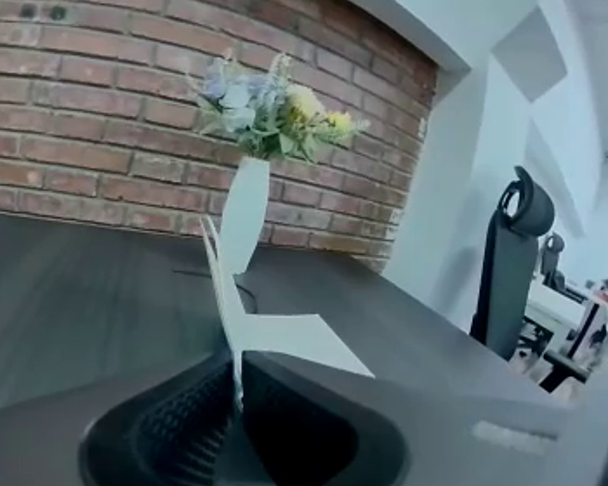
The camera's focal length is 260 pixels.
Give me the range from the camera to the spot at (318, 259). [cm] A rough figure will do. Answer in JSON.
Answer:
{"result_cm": 69}
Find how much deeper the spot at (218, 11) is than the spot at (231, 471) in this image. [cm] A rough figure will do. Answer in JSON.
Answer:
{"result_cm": 27}
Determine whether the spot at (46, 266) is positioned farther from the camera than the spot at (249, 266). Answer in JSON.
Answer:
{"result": false}
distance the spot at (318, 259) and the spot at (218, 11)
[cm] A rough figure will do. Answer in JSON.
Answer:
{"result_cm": 63}
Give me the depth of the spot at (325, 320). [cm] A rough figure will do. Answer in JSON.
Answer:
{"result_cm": 41}
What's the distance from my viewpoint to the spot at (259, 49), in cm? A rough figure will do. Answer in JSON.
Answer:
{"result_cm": 50}
